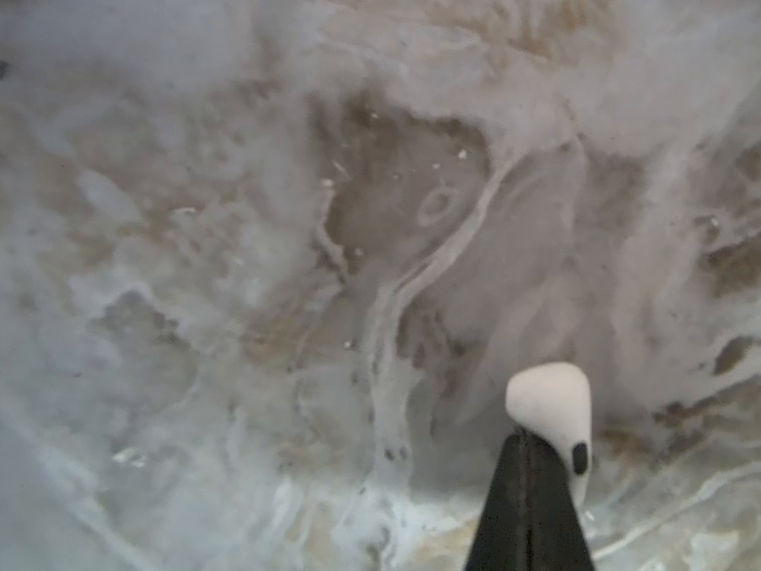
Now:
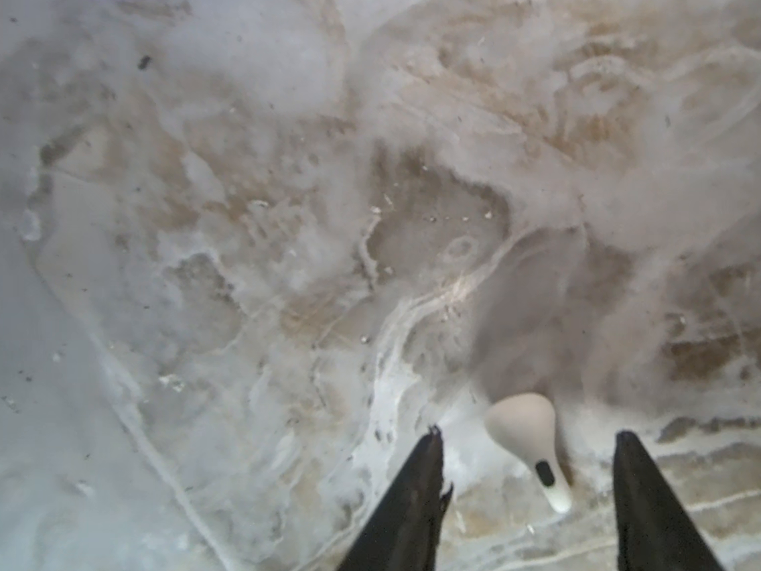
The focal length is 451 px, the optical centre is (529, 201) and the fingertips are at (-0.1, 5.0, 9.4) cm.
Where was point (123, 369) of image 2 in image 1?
[67, 458]
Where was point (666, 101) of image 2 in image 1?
out of view
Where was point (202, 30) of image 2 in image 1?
[63, 10]
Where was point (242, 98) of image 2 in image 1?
[132, 85]
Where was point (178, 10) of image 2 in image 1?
out of view
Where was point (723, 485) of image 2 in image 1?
out of view
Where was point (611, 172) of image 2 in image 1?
[597, 63]
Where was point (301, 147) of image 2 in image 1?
[218, 127]
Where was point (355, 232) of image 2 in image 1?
[308, 216]
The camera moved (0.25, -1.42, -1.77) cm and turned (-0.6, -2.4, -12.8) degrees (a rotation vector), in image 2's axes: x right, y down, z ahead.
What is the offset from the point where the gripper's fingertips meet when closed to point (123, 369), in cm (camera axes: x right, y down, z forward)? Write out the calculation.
Same point in image 1: (67, 458)
Lens distortion: small
With the camera's turn undone = (67, 458) rotated by (0.6, 2.4, 12.8) degrees = (64, 340)
Parallax in x = 64 − 123 = -59 px
Pixels from centre = 64 − 529 = -465 px
Depth = (focal length × move right − pixels from centre × move ahead) ÷ parallax = (451 × 0.25 − (-465) × (-1.77)) ÷ (-59) = (112.75 − 823.05) ÷ (-59) = -710.3 ÷ (-59) = 12.0 cm
Right of the camera ≈ -10.8 cm
Down from the camera ≈ 4.2 cm
From the fingertips = (right, down, depth) − fingertips = (-10.8, 4.2, 12.0) − (-0.1, 5.0, 9.4) = (-10.7, -0.8, 2.6) cm
Between the fingers? no
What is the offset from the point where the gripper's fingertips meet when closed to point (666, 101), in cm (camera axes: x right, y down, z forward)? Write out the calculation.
Same point in image 1: out of view, so can't triangulate
Estimated depth ≈ 9.3 cm
Right of the camera ≈ 2.8 cm
Down from the camera ≈ -1.9 cm
From the fingertips = (right, down, depth) − fingertips = (2.8, -1.9, 9.3) − (-0.1, 5.0, 9.4) = (2.9, -6.9, -0.1) cm
Between the fingers? no
